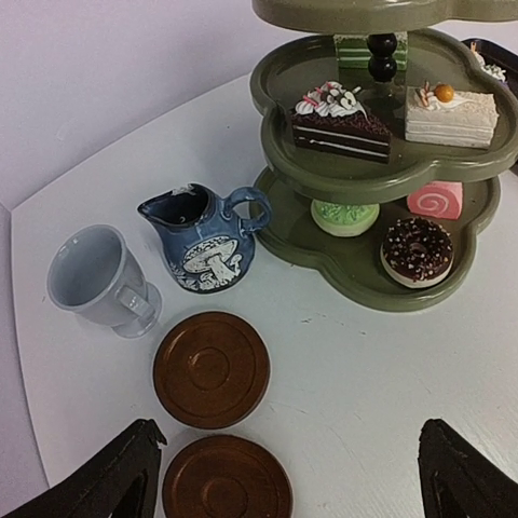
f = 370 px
1. A tray lid slides in from the camera's right side. Which is hidden last: the jug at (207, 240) or the cup?
the cup
2. Of the jug or the cup, which would a left-moving sweep hit last?
the cup
